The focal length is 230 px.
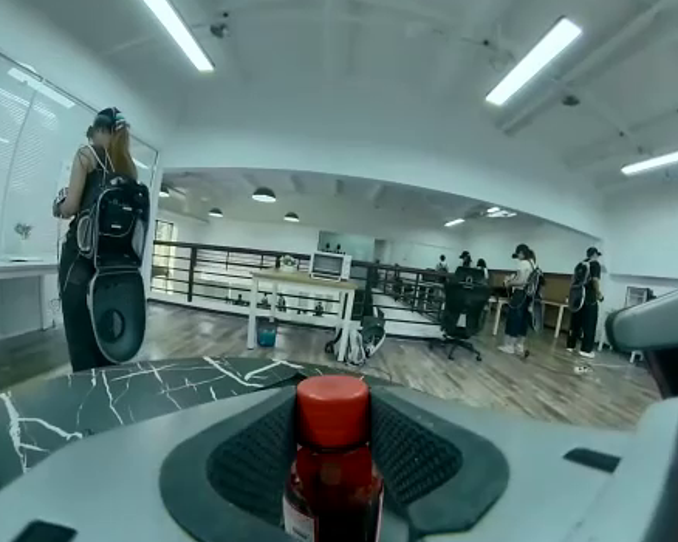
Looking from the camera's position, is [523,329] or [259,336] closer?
[259,336]

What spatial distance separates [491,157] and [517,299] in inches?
86.48

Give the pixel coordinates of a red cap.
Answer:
[333, 412]

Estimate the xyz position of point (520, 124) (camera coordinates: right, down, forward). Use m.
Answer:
(2.805, -2.255, 2.756)

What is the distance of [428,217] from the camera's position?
4978 mm

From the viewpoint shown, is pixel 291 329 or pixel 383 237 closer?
pixel 291 329

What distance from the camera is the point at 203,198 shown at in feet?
15.28

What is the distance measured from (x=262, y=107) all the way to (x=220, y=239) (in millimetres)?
3012

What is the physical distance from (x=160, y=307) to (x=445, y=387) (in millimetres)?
3699

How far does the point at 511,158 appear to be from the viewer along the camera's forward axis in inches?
122.72

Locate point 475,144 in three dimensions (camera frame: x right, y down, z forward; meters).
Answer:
(2.111, -1.943, 3.086)

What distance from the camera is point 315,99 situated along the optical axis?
2960 millimetres

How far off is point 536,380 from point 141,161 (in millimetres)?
5637

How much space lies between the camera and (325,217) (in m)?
4.90

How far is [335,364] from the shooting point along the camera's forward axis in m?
2.06

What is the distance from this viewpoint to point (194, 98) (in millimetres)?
2871

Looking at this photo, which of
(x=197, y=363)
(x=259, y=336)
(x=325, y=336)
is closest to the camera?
(x=197, y=363)

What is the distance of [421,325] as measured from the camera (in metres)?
3.46
